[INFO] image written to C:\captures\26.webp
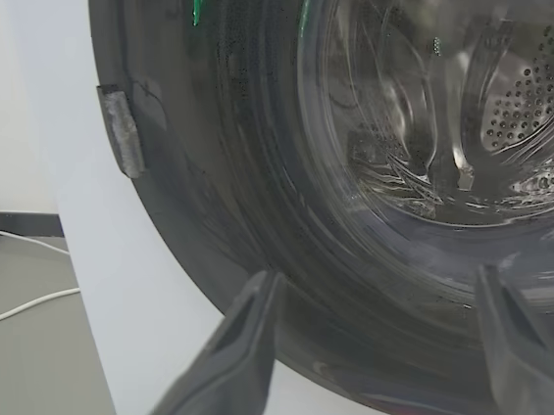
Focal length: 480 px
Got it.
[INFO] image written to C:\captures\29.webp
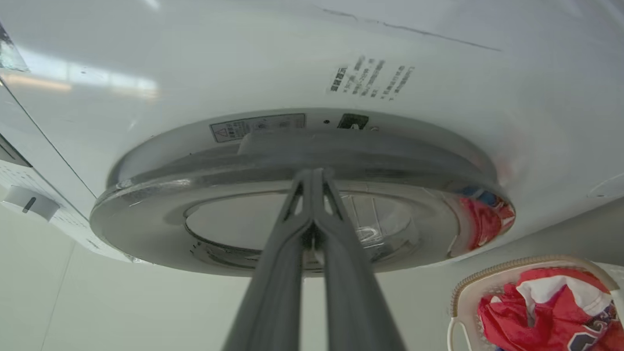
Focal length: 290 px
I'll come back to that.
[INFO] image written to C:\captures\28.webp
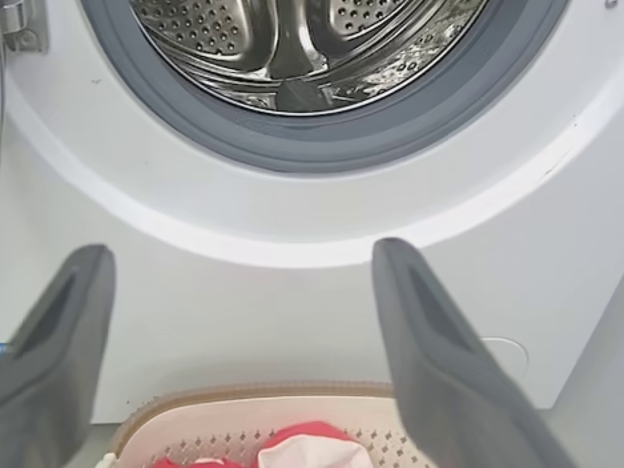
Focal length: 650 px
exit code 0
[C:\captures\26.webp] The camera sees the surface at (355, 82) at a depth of 31.5 centimetres.
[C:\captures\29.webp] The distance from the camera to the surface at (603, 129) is 25.6 centimetres.
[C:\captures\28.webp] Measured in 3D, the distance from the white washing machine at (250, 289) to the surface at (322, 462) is 15.5 centimetres.
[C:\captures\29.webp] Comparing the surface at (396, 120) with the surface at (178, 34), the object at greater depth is the surface at (396, 120).
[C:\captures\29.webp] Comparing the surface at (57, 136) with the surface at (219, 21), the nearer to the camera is the surface at (219, 21).
